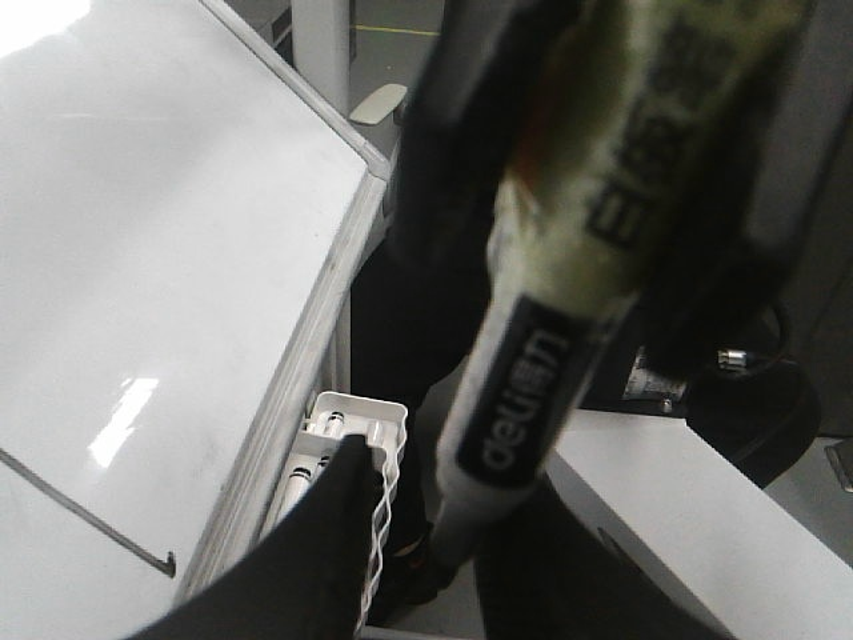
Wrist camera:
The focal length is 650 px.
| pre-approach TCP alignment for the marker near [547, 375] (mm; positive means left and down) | [-13, -38] |
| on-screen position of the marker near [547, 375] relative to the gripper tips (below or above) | above |
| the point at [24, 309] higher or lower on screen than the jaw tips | higher |
